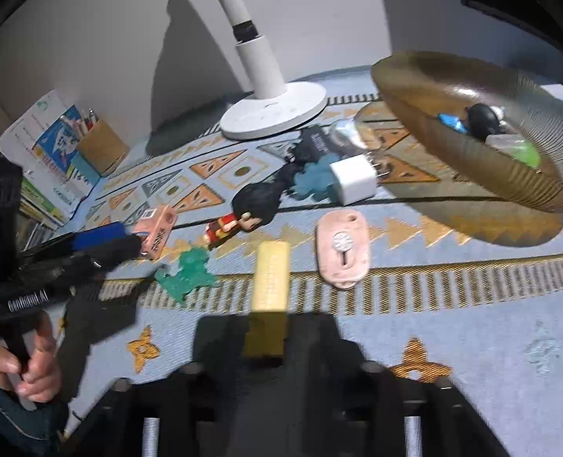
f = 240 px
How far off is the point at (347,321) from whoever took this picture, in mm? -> ~130 mm
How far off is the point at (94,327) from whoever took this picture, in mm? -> ~189 mm
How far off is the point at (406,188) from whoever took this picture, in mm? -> ~175 mm
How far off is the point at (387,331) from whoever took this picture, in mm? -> ~119 mm
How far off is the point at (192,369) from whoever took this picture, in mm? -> ~77 mm
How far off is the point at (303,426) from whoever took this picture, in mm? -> ~98 mm
